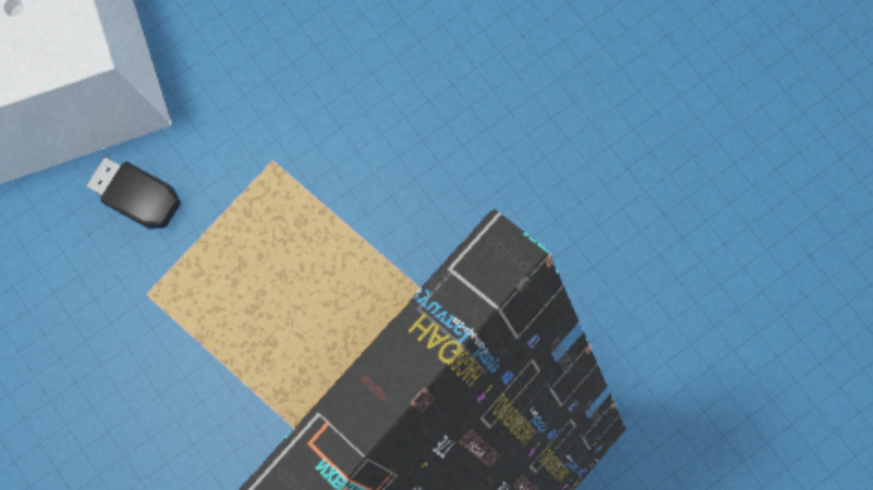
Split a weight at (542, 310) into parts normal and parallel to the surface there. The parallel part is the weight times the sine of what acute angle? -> about 77°
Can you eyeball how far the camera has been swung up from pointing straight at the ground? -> about 16°
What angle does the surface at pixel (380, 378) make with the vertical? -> about 77°
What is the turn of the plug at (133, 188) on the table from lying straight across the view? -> about 30°
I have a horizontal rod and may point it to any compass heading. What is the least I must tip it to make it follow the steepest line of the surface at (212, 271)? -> about 0°
